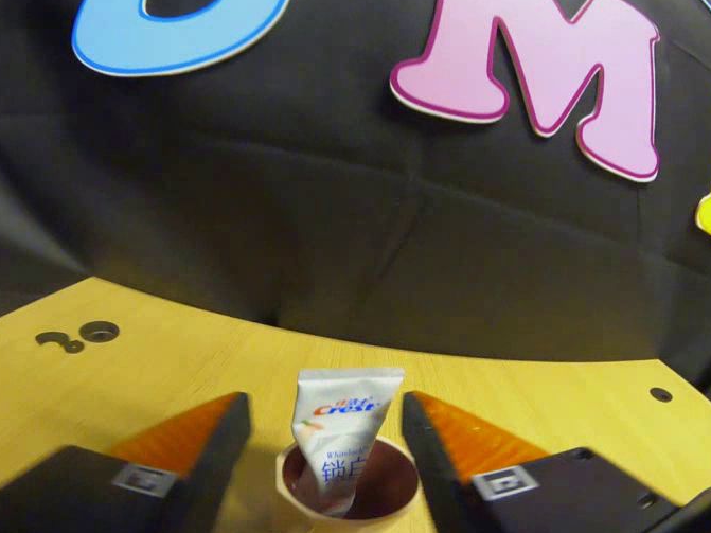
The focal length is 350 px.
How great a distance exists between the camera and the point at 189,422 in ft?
0.365

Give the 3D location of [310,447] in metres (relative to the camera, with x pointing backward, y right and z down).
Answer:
(-0.119, -0.016, 0.083)

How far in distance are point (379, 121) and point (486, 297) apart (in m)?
0.251

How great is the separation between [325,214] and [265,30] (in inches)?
8.74

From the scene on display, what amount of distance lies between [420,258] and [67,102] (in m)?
0.494

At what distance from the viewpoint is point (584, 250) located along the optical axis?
0.329 metres

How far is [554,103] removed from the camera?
255 mm

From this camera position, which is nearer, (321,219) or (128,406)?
(128,406)

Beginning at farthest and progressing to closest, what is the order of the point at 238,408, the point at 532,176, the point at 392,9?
the point at 532,176, the point at 392,9, the point at 238,408

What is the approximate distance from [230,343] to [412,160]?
30.8 cm

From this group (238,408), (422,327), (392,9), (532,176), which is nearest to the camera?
(238,408)

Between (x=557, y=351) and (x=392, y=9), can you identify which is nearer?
(x=392, y=9)

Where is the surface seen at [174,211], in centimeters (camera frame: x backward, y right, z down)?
(-34.7, -20.9, -7.1)

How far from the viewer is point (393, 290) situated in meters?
0.380

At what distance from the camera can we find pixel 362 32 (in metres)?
0.242

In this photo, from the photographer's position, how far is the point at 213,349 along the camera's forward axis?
357mm

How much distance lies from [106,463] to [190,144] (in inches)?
13.18

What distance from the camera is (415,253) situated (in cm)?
35.2

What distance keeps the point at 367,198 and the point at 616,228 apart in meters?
0.299

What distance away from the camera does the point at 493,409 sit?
0.336 m

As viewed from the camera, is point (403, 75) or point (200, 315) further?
point (200, 315)

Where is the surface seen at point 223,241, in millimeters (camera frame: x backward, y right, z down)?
(-366, -151, -32)

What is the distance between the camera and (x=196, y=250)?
376 mm
